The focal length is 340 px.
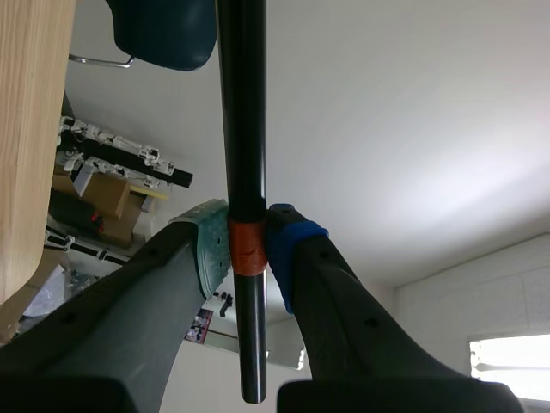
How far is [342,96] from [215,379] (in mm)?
1983

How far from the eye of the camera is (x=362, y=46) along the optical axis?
1.11m

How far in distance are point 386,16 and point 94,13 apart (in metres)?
1.04

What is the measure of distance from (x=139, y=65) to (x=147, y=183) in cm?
67.9

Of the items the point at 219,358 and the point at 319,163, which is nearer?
the point at 319,163

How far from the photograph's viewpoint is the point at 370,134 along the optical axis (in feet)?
4.74

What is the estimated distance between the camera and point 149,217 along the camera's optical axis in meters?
2.36

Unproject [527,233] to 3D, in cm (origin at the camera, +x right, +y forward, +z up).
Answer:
(130.2, 175.3, -15.4)

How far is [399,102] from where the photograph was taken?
1.27 meters

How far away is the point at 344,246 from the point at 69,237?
5.553 feet

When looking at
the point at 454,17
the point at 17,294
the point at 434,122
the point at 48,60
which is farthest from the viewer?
the point at 17,294

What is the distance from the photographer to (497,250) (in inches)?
76.68

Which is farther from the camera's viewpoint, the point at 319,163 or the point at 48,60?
the point at 319,163

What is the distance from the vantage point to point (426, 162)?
1.50 m

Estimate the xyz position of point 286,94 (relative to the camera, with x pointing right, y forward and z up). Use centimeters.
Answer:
(2.4, 136.5, 44.7)

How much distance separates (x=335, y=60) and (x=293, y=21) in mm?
198

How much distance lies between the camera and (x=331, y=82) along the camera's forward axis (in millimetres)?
1264

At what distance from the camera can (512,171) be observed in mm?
1418

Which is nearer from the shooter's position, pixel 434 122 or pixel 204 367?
pixel 434 122

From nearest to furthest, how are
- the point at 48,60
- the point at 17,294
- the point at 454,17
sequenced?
the point at 48,60 → the point at 454,17 → the point at 17,294

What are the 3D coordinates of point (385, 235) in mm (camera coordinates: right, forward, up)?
(666, 2136, -196)

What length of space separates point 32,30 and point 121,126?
1.55 meters

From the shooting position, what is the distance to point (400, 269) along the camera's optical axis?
2519 millimetres
